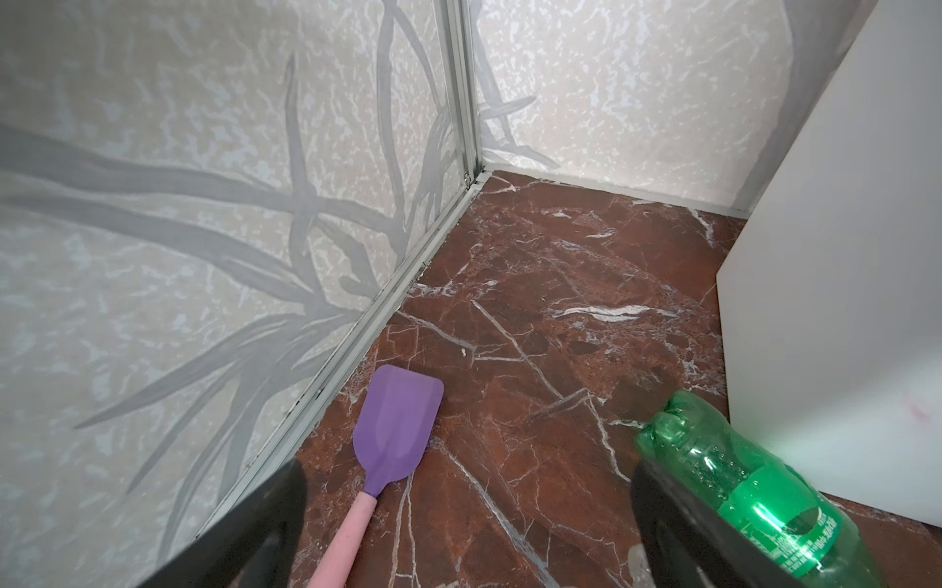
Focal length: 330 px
**TCP to the green bottle at <754, 488>, side/vertical/depth components?
(A) 17.7 centimeters left, 10.3 centimeters down and 6.7 centimeters forward
(B) 17.7 centimeters left, 10.3 centimeters up and 6.7 centimeters forward
(C) 17.7 centimeters right, 10.3 centimeters up and 6.7 centimeters forward
(D) 17.7 centimeters right, 10.3 centimeters down and 6.7 centimeters forward**
(D) 17.7 centimeters right, 10.3 centimeters down and 6.7 centimeters forward

**How far the fingers are from the purple spatula at <398, 422>?
(A) 21.4 centimeters
(B) 37.6 centimeters
(C) 66.2 centimeters**
(A) 21.4 centimeters

